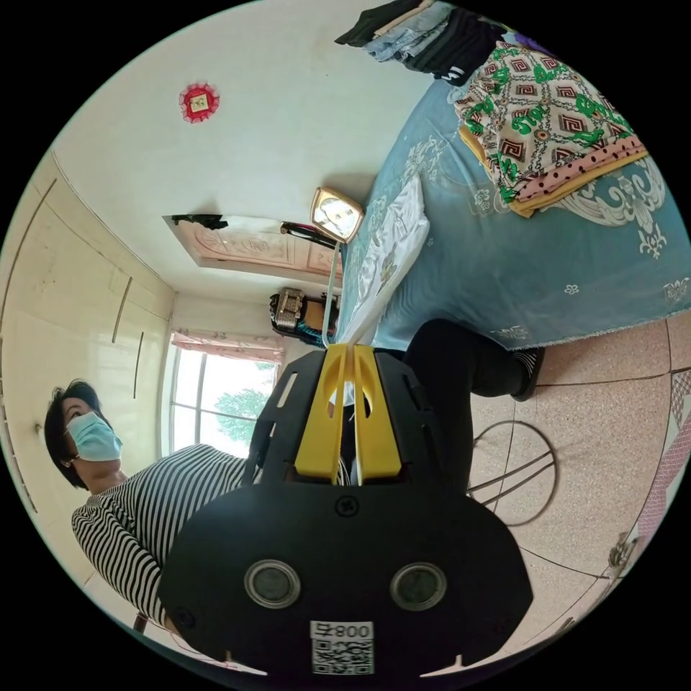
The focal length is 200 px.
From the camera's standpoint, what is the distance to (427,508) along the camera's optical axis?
0.144 ft

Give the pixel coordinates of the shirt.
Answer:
(388, 245)

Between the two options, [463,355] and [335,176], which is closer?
[463,355]

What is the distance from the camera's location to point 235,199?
1.54 meters

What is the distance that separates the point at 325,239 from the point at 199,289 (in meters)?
3.54

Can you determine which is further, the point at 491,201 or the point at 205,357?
the point at 205,357

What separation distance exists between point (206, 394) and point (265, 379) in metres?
1.61

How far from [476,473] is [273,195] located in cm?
283.3

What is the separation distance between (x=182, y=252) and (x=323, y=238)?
7.969 ft

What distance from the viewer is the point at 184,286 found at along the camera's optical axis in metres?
3.55

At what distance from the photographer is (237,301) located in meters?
4.24

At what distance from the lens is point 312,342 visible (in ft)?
13.85

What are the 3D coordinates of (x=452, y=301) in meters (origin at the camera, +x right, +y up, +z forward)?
(0.287, 0.142, 0.504)

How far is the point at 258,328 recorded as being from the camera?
14.215 feet

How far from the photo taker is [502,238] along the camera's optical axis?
11.94 inches

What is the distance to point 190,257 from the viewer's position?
252.4 centimetres

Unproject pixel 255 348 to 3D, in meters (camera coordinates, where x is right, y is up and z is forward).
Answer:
(-2.114, 0.106, 4.296)

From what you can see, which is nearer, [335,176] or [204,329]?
[335,176]
